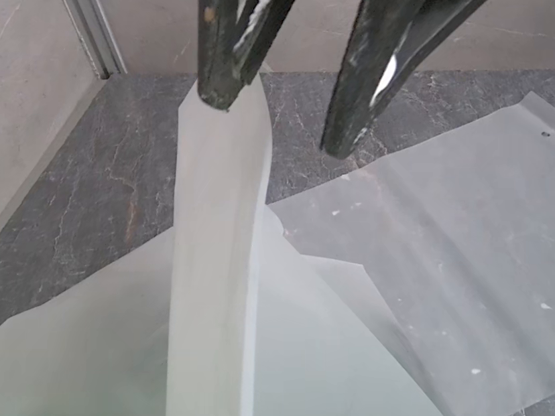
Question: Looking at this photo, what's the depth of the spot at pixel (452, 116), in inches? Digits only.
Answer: 21.0

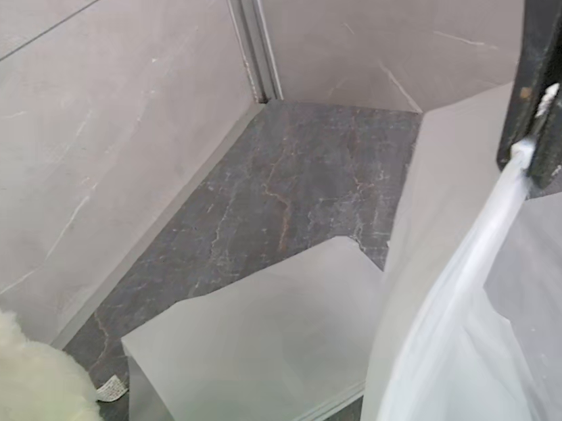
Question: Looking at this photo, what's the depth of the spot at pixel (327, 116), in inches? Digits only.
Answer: 28.1

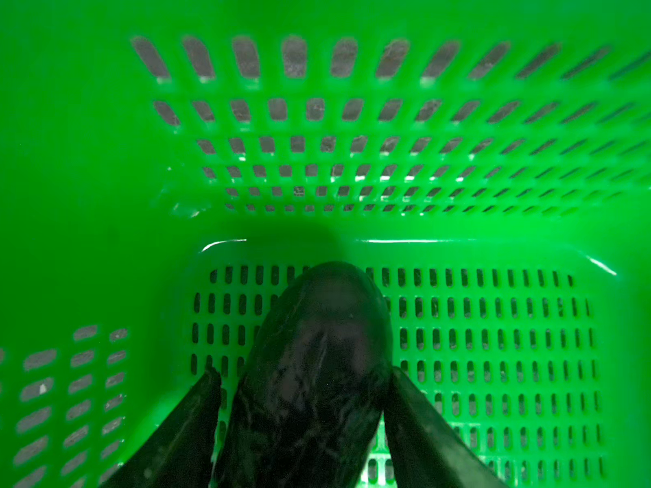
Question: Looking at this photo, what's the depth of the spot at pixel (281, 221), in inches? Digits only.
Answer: 4.2

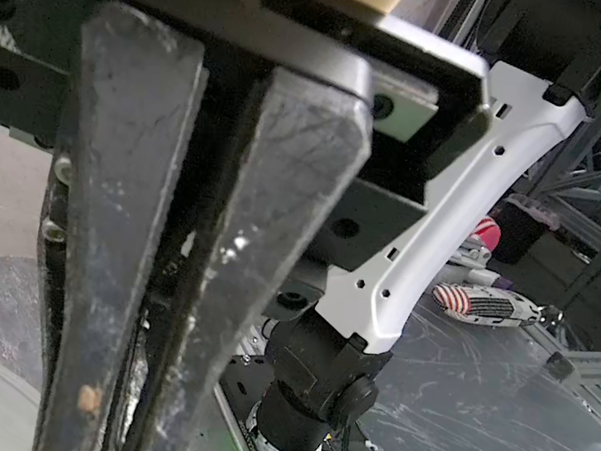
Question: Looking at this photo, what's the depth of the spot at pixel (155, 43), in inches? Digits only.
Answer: 3.5

